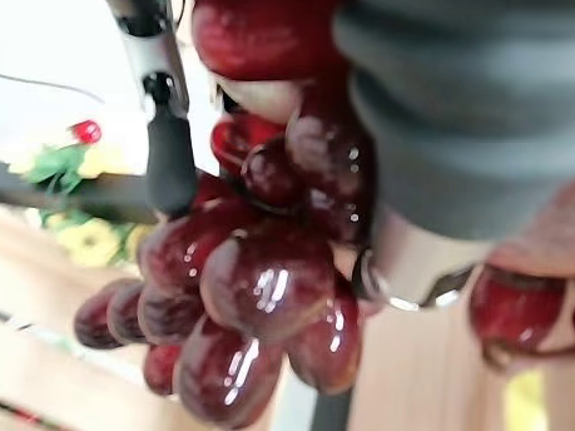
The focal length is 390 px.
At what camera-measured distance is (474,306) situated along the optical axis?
11.0cm

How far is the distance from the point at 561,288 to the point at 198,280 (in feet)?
0.28

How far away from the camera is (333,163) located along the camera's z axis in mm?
73

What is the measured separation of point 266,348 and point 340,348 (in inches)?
0.71

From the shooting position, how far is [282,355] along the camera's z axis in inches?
3.59

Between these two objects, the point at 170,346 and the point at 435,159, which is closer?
the point at 435,159

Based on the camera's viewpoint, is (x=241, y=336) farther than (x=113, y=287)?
No

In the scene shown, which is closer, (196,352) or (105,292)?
(196,352)

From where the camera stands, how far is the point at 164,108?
108mm

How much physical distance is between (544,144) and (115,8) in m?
0.09

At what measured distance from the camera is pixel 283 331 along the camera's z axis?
77mm

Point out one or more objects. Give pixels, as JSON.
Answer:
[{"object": "red grapes", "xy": [239, 302]}]

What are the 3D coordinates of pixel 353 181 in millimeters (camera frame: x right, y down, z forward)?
(12, -6, 74)

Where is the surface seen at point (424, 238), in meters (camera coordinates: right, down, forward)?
(0.023, 0.004, 0.066)

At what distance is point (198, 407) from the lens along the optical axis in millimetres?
84

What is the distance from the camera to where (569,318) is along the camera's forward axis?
10.0 centimetres

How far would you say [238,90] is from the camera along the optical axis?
0.09 meters

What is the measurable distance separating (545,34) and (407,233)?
0.03 m
